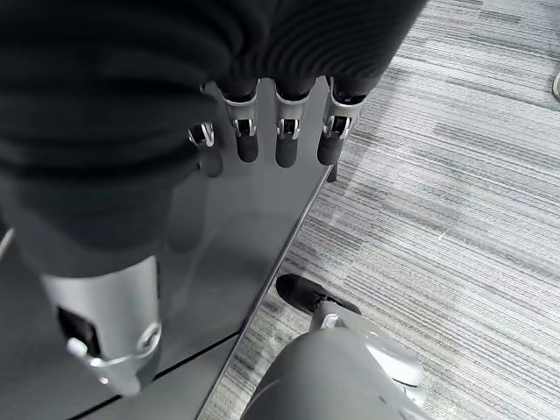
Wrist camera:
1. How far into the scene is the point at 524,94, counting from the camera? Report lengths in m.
The point at 524,94 sits about 0.635 m away.
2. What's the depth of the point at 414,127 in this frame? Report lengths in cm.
Depth: 67.2 cm.
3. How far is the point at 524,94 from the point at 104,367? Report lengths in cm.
~85.6 cm
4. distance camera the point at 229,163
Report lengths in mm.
The point at 229,163 sits about 215 mm away.
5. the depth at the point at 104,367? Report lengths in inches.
Roughly 2.7 in.
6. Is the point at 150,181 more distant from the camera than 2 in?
yes
